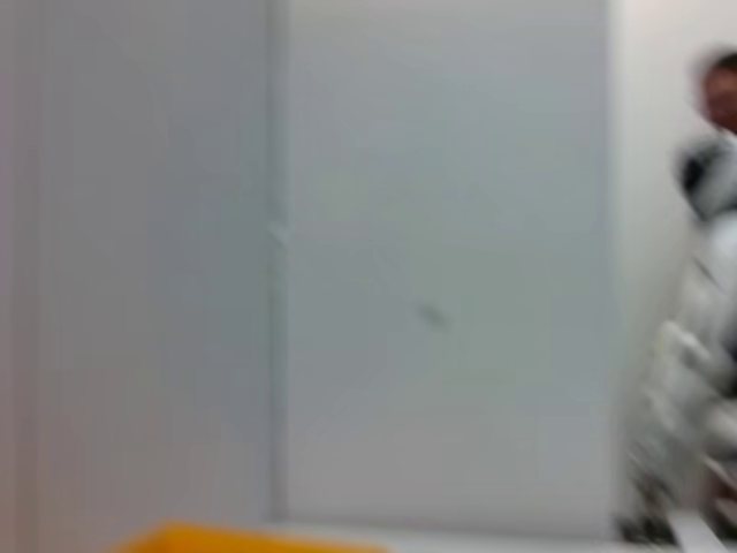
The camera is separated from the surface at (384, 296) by 85.6 cm.
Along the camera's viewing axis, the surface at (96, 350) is 60.2 cm out.
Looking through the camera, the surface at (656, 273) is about 227.8 cm away.
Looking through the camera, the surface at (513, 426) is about 82.7 cm away.
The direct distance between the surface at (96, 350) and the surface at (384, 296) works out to 36.1 cm.
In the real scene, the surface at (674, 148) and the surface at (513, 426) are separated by 165.2 cm, point to point.
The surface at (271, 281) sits 88.8 cm from the camera.
